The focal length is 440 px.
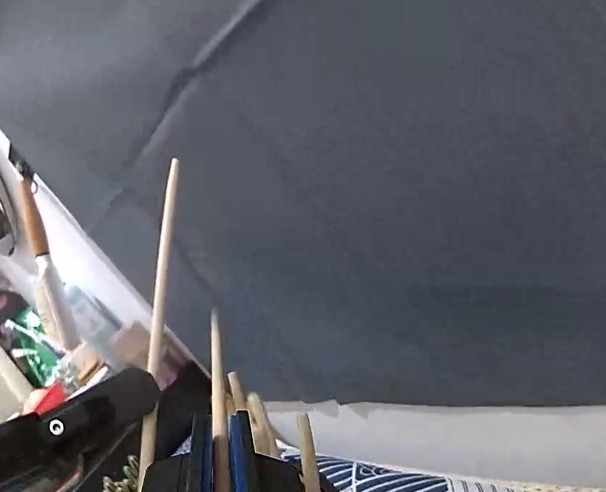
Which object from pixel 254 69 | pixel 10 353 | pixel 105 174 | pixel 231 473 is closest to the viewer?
pixel 231 473

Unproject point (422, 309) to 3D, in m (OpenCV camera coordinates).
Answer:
(0.079, 0.039, 0.279)

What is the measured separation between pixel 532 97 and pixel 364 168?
0.337ft

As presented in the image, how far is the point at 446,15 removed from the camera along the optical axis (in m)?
0.162

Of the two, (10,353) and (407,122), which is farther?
(10,353)

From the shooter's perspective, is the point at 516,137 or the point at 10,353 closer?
the point at 516,137

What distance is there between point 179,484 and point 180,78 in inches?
9.84

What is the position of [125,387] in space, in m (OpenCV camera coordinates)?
(-0.064, 0.051, 0.146)

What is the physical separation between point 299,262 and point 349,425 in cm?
21.0

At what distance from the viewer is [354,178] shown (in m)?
0.248

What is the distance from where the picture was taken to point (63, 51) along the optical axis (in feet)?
1.013

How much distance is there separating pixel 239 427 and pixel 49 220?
617 mm

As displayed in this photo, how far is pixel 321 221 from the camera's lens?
283mm

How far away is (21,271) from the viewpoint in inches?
37.92

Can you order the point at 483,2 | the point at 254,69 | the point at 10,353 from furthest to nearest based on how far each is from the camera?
the point at 10,353
the point at 254,69
the point at 483,2

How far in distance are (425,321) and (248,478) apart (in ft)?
0.724

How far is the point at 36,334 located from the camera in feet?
2.985

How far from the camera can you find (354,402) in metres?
0.411

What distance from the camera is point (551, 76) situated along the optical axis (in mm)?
152

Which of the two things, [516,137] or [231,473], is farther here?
[516,137]

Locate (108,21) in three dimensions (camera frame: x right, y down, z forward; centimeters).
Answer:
(-12.5, -16.5, 26.2)

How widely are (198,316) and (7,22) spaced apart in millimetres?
386

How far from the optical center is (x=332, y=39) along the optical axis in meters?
0.198
